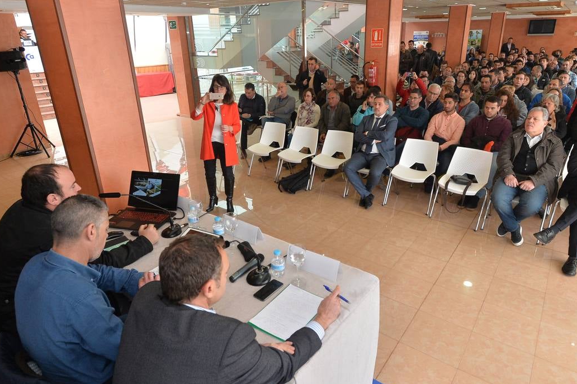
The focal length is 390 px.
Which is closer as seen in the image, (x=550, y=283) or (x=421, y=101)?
(x=550, y=283)

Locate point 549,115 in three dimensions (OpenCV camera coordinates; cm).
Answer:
(334, -98, 474)

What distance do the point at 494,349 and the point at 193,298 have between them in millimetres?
2415

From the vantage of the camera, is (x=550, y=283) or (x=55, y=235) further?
(x=550, y=283)

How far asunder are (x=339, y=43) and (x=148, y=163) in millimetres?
9388

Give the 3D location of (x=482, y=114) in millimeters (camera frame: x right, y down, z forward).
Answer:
(2609, -1042, 5037)

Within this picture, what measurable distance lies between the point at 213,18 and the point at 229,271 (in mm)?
11229

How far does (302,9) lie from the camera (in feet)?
33.5

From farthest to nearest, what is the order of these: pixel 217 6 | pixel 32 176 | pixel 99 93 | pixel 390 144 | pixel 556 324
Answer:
pixel 217 6, pixel 390 144, pixel 99 93, pixel 556 324, pixel 32 176

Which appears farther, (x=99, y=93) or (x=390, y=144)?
(x=390, y=144)

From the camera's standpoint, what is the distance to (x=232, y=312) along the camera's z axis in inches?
80.7

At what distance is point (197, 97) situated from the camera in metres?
11.7

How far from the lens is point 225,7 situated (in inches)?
450

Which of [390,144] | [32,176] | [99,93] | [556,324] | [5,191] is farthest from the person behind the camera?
[5,191]

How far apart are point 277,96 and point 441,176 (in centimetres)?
349

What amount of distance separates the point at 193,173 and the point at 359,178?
9.71 ft

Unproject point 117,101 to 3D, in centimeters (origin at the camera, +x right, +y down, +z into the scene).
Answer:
(-160, -85, 368)

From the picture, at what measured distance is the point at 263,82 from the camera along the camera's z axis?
1046 centimetres

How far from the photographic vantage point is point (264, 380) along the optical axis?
1.47 metres

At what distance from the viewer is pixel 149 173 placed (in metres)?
3.39

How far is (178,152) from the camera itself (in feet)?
26.1

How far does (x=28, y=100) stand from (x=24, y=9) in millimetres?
1846

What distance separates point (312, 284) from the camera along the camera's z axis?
7.32 feet
